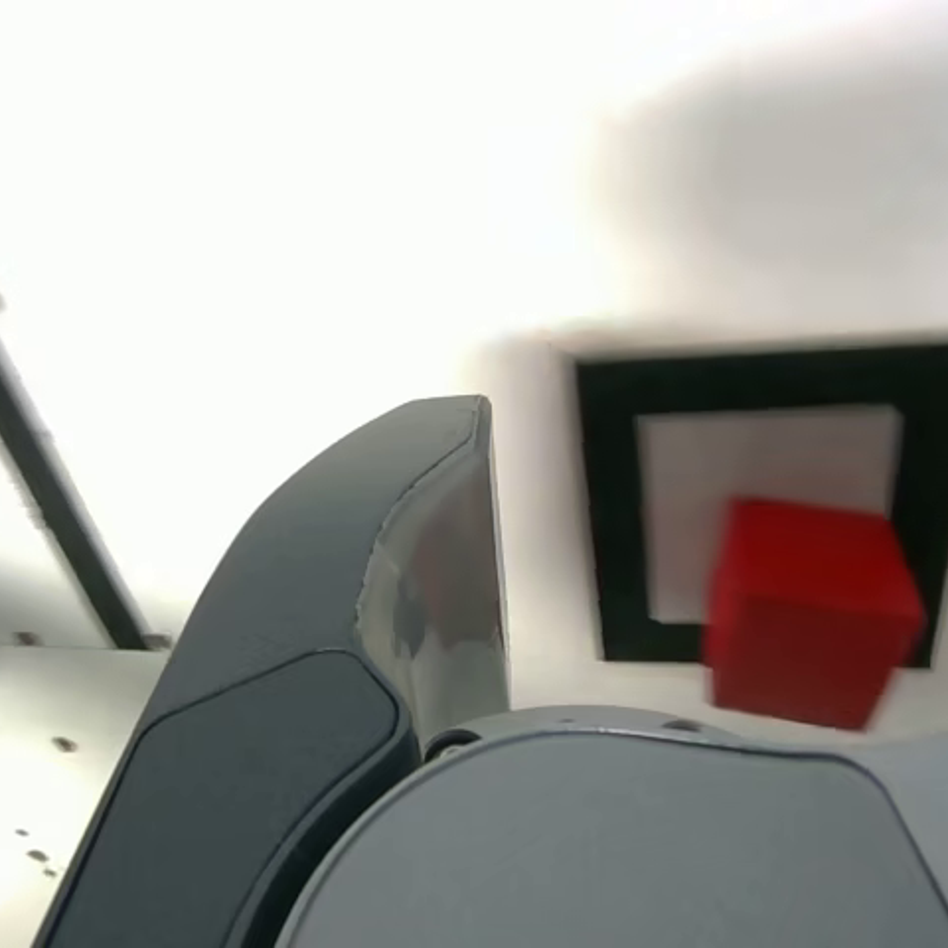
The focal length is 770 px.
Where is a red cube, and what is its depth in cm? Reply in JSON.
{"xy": [814, 621], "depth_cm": 17.6}
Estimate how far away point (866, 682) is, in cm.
18.2
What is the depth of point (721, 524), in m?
0.213
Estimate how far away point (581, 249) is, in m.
0.181
